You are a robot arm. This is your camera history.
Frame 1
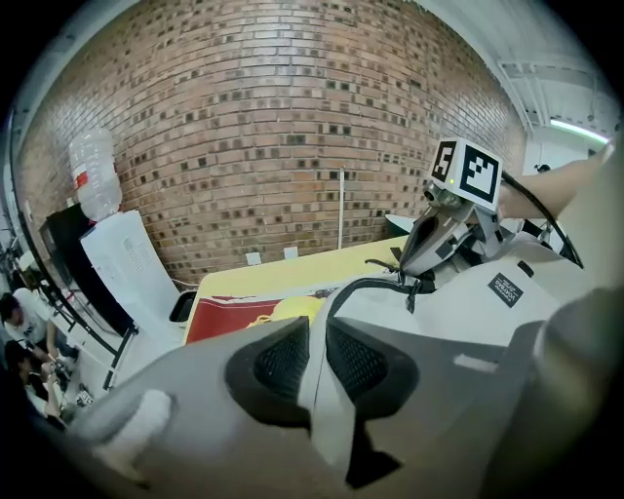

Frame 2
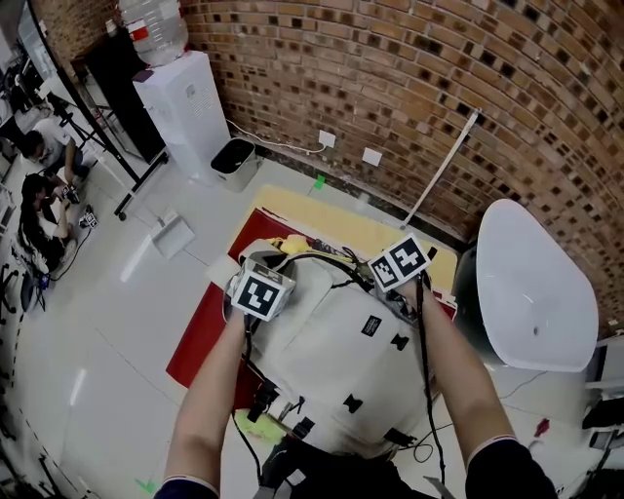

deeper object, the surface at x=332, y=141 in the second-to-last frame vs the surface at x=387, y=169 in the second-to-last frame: surface at x=387, y=169 in the second-to-last frame
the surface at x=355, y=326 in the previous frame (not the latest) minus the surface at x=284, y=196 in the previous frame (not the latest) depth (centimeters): -68.6
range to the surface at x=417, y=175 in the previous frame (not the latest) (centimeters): 87.1
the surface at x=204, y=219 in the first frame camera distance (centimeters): 72.4
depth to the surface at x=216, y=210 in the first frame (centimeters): 72.2
